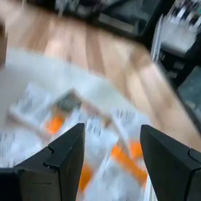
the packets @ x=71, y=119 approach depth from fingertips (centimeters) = 11.5
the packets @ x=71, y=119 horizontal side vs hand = left
